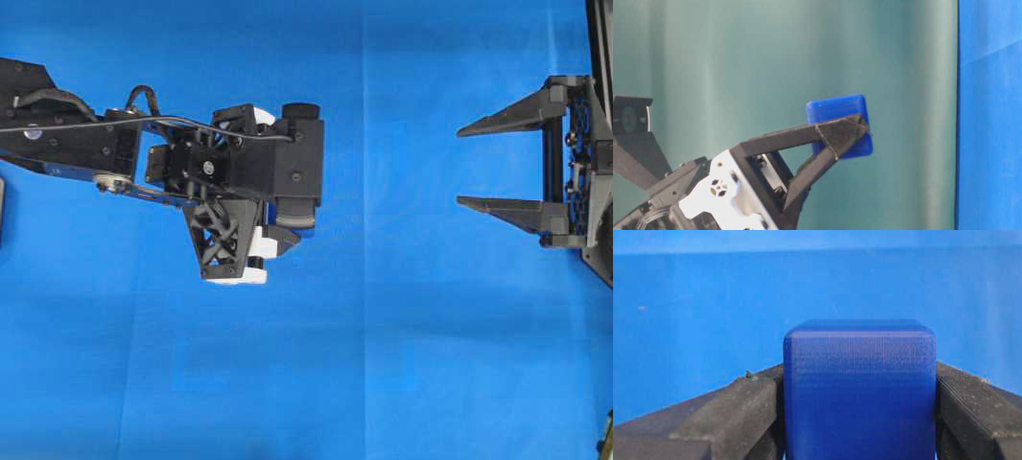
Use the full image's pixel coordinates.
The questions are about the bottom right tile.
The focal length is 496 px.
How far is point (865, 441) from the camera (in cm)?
13.7
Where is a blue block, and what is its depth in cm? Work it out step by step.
Location: (860, 395)
Edge pixels: (783, 396), (935, 396)
Apparent span = 935 - 783 = 152 px
Real span ≈ 4.2 cm
Distance from the camera = focal length × real span / apparent span = 496 × 4.2 / 152 = 13.7 cm
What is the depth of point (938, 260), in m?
0.352
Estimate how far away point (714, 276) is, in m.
0.350
